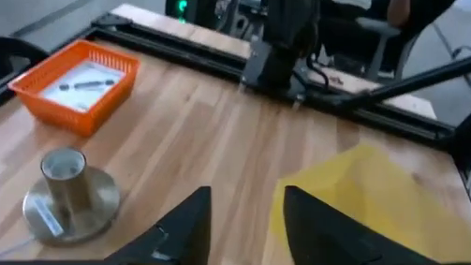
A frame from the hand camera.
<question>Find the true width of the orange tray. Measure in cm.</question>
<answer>15.7 cm, roughly.</answer>
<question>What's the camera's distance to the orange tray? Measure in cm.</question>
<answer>I'd estimate 41.0 cm.</answer>
